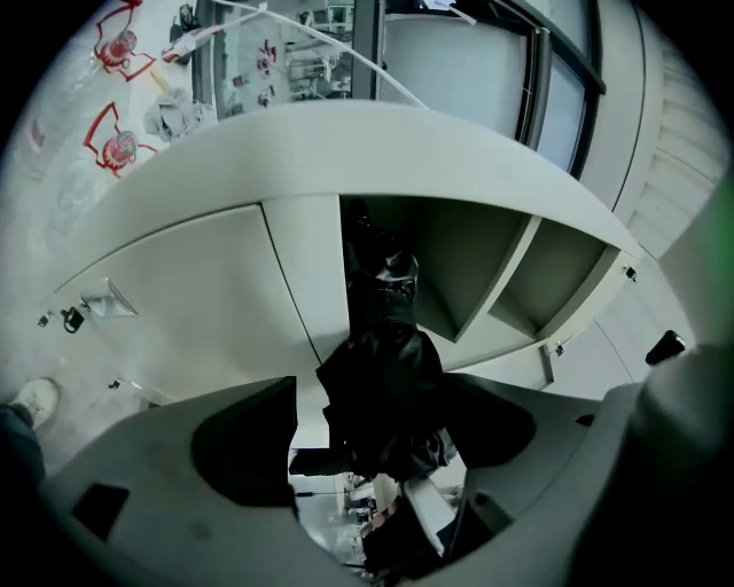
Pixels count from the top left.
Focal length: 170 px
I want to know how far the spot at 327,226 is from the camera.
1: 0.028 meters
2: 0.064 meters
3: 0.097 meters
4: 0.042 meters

2: 0.064 meters

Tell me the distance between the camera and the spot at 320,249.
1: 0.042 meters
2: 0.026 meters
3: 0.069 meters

3: 0.069 meters

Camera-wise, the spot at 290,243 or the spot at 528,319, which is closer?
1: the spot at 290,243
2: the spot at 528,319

1: the spot at 290,243

